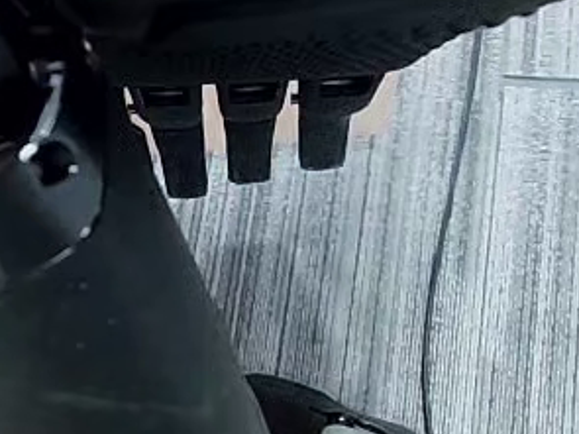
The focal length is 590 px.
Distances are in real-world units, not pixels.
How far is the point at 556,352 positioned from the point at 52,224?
0.606m

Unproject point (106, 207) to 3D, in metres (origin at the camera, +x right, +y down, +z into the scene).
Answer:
(-0.021, -0.001, 0.065)

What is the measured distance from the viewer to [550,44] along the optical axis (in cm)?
66.5

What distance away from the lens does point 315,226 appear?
629 mm

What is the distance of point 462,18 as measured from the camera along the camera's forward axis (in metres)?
0.064

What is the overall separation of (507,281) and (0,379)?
1.945 ft

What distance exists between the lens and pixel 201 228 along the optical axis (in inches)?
24.97

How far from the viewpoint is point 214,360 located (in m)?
0.086

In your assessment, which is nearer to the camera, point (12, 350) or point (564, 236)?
point (12, 350)

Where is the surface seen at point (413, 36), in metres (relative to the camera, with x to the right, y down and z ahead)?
(0.013, -0.019, 0.067)

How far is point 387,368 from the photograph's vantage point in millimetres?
594

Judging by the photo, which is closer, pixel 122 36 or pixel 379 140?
pixel 122 36

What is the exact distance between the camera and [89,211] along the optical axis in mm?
63

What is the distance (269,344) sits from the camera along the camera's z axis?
60.2 centimetres

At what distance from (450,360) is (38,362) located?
0.568m

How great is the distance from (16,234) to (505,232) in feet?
1.989

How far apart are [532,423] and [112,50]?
60.3 cm

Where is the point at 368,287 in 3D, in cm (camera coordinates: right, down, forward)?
(7.4, 7.0, 61.3)

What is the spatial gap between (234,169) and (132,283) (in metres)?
0.093

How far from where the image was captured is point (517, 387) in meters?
0.587

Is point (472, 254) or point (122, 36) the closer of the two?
point (122, 36)
